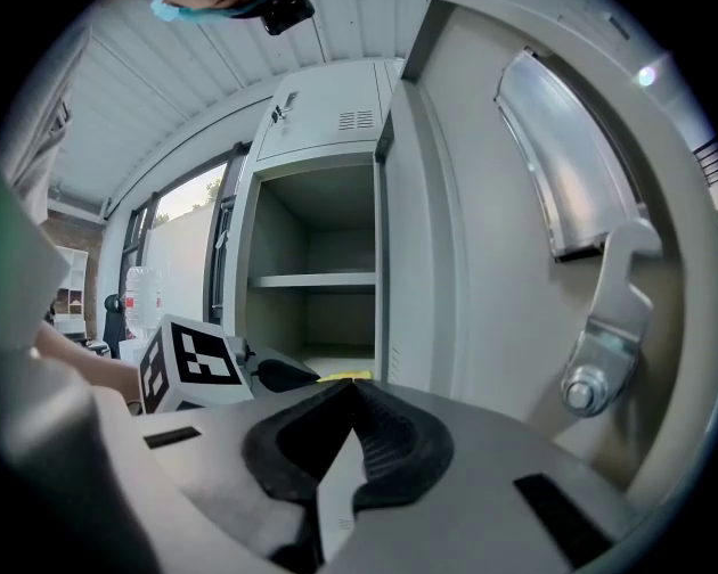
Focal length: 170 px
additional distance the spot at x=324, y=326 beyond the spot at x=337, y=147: 0.39 m.
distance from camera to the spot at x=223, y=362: 0.10 m.
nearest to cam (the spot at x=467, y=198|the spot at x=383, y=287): The spot at x=467, y=198.
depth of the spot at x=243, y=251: 0.27 m.
